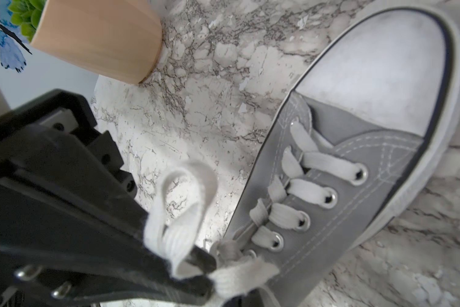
Question: If I add a logo on one half, which half keeps it off the shoe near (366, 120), left or right?
Answer: Left

Question: If a function returns true when its first argument is nearer the camera, does `check(the shoe, the green plant)` return true?
Answer: Yes

Question: When rendering a z-buffer whose values increase with distance from the camera, which has the smaller value, the green plant or the shoe?
Answer: The shoe

Question: Would it be wrong to deny that the green plant is to the right of the shoe, from the camera's perspective?
Answer: No

Question: Sliding the green plant straight sideways out of the frame, which way is the longer trip, left or right?
Answer: Right

